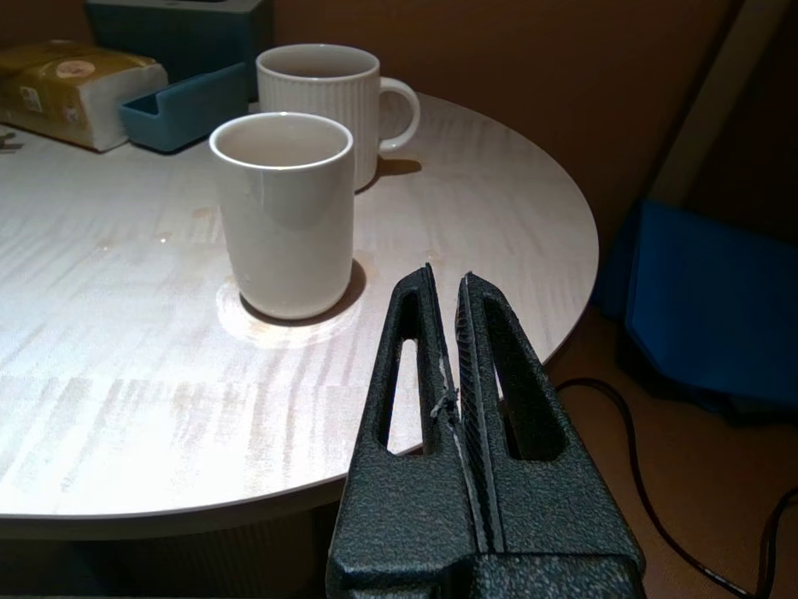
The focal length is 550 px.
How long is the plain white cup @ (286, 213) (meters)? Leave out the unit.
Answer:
0.115
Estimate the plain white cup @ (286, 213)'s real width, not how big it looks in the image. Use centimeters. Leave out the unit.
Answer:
6.8
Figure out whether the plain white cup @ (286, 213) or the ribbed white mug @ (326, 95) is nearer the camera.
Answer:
plain white cup
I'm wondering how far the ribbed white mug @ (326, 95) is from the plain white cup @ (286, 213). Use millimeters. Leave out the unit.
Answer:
159
